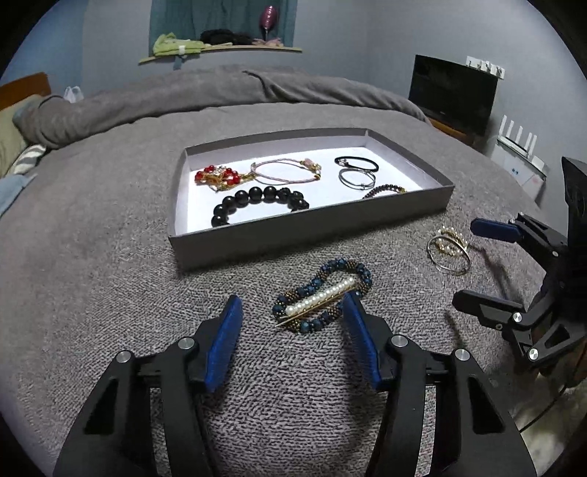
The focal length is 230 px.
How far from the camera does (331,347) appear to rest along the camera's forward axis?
0.377ft

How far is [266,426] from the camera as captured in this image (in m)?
0.080

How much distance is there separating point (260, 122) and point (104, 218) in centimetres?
39.2

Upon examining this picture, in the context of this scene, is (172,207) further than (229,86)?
No

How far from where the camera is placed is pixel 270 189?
0.723 ft

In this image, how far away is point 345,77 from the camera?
205.0 centimetres

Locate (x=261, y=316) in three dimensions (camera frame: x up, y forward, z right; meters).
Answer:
(-0.044, 0.129, -0.019)

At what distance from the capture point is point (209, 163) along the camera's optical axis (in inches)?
11.08

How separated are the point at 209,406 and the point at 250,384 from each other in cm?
2.5

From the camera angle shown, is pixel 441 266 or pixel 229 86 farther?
pixel 229 86

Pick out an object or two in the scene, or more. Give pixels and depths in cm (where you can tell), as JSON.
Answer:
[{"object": "shallow grey tray", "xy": [294, 239], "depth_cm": 16.9}, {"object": "blue beaded bracelet", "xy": [323, 294]}, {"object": "dark beaded strand", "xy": [382, 188]}, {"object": "black bead bracelet", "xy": [257, 200]}, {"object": "thin silver bangle", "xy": [356, 179]}, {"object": "grey blanket-covered bed", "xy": [110, 294], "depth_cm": 12.7}]

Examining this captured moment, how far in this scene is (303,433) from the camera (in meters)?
0.080

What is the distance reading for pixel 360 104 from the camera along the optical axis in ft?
2.421

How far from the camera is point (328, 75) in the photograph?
1985 mm

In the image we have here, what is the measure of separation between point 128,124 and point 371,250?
2.556 ft

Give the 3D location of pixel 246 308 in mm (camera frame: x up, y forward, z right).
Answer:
(-40, 134, -29)

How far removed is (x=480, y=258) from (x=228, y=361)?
237 millimetres

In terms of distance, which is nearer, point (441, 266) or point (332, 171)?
point (441, 266)
